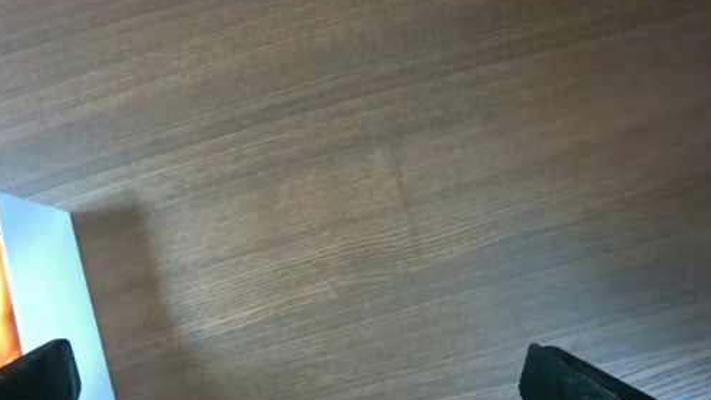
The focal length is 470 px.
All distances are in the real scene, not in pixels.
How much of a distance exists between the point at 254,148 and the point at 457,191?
168 mm

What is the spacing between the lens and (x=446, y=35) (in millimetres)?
408

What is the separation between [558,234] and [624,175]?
7.4 cm

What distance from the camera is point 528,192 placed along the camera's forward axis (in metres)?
0.38

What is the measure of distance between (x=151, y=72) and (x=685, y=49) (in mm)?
456

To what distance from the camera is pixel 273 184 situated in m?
0.37

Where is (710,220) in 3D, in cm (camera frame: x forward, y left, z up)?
(38.6, -27.4, -1.5)

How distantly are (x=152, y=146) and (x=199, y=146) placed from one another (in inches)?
1.58

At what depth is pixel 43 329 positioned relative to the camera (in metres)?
0.27

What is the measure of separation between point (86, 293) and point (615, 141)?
0.44 m

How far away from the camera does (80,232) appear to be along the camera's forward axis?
355 millimetres

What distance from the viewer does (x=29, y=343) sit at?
0.834 feet

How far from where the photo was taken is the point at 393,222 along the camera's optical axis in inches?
14.61

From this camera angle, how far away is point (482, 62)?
0.40 meters

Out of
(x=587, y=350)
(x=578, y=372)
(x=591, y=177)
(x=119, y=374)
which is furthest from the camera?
(x=591, y=177)

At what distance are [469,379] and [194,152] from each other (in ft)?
0.91

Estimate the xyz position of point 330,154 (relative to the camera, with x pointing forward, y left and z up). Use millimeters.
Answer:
(380, 21, 38)

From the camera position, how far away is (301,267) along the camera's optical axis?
360 millimetres

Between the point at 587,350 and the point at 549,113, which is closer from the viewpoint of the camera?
the point at 587,350

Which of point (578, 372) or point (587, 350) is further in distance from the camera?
point (587, 350)

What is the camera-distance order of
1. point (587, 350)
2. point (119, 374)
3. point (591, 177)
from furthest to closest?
point (591, 177)
point (587, 350)
point (119, 374)

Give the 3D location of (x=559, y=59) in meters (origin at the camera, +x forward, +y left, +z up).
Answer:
(0.408, -0.172, 0.119)

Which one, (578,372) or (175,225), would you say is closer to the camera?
(578,372)
